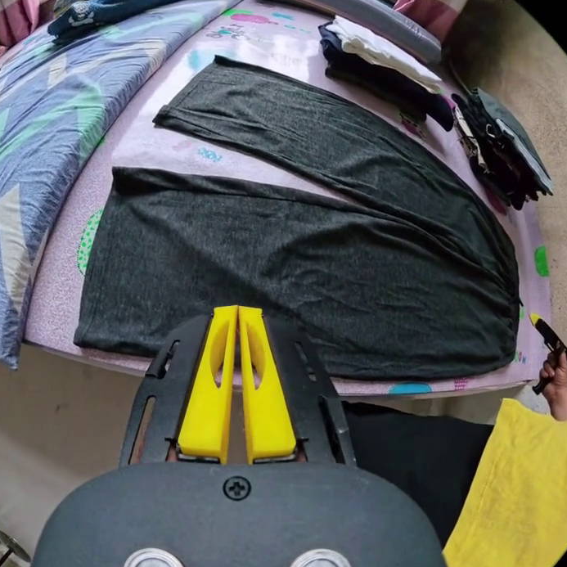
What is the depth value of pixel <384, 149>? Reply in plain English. The image puts pixel <384, 149> at a depth of 16.8 inches.
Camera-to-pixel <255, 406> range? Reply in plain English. The distance between the lens and pixel <255, 406> is 2.7 inches.
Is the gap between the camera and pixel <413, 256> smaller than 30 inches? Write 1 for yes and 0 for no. 1
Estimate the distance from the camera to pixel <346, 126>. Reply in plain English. In camera coordinates, pixel <346, 126> has a depth of 16.2 inches.
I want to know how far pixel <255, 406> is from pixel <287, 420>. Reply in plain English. Taking depth into account, pixel <255, 406> and pixel <287, 420> are 0.5 inches apart.
